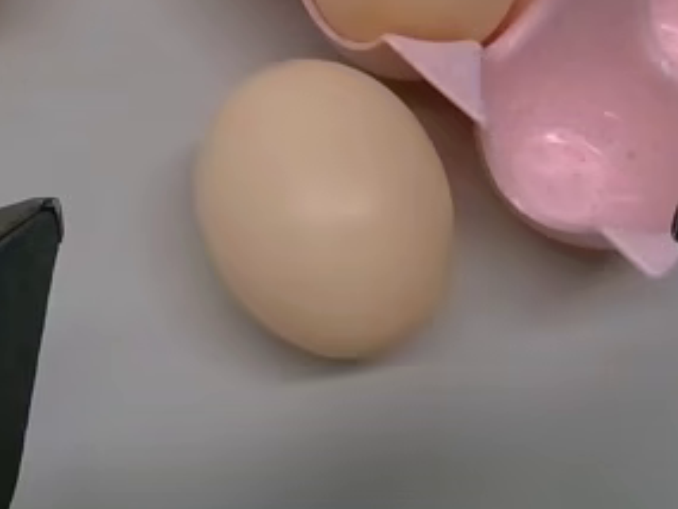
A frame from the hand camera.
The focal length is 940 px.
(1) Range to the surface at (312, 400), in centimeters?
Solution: 14.8 centimeters
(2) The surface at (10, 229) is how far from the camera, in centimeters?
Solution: 8.5 centimeters
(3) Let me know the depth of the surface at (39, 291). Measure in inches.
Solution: 3.6 inches
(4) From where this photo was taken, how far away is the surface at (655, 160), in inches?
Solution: 6.8 inches
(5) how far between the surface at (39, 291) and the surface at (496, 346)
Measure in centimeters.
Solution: 8.7 centimeters
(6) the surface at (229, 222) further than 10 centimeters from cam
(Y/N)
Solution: Y
